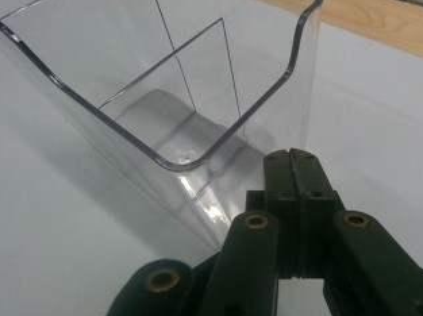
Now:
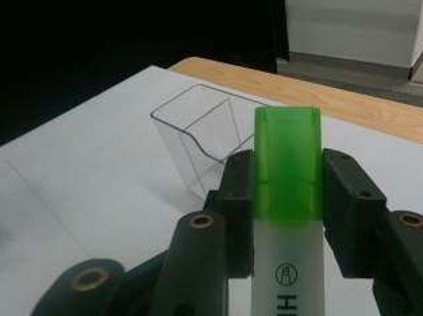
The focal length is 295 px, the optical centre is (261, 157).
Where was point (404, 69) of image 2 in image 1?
out of view
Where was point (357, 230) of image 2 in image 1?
on the gripper
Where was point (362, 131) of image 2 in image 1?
[356, 42]
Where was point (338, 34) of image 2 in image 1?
out of view
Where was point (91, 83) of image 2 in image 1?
out of view
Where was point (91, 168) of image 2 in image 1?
out of view
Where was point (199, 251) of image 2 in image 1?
on the gripper
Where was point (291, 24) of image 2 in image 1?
out of view
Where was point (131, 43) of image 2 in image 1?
out of view
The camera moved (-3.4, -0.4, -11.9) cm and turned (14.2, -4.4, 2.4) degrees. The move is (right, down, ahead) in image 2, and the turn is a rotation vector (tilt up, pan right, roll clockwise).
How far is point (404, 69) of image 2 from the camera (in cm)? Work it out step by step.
Same point in image 1: out of view, so can't triangulate
Depth by eye ≈ 158.6 cm
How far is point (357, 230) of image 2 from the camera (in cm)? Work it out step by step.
Same point in image 1: it moves with the camera, so can't triangulate
Depth by eye ≈ 7.3 cm
